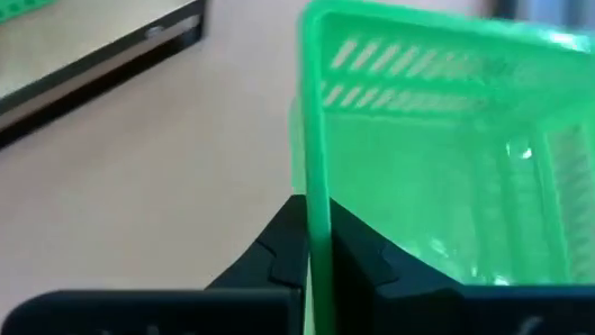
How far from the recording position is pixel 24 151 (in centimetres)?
20.2

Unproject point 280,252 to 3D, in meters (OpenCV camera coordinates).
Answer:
(-0.003, 0.016, 0.070)

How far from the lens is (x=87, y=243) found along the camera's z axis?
0.201 meters

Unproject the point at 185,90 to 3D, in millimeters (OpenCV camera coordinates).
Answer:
(-74, -51, 236)

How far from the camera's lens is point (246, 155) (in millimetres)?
238

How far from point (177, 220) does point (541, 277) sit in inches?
7.84

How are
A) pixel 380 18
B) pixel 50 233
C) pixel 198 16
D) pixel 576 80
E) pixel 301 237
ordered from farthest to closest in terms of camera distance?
1. pixel 198 16
2. pixel 50 233
3. pixel 576 80
4. pixel 380 18
5. pixel 301 237

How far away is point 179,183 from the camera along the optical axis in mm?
222

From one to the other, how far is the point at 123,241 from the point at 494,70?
207 mm

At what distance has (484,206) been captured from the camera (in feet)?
0.626

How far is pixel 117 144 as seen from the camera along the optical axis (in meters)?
0.217

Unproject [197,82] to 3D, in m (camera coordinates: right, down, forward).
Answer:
(-0.067, -0.057, 0.239)

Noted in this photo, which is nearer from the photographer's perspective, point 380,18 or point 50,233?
point 380,18

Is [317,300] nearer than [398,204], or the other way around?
[317,300]

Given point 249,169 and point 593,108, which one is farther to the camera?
point 249,169

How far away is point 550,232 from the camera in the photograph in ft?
0.640

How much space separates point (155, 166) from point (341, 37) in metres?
0.147

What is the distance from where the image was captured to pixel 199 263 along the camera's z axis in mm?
214

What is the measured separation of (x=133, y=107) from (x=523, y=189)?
230 mm

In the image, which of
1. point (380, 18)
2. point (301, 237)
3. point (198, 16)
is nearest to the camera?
point (301, 237)

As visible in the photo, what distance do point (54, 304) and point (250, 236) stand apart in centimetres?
19.7

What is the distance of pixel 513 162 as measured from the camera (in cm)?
19.9

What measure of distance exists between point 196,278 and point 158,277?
0.070ft
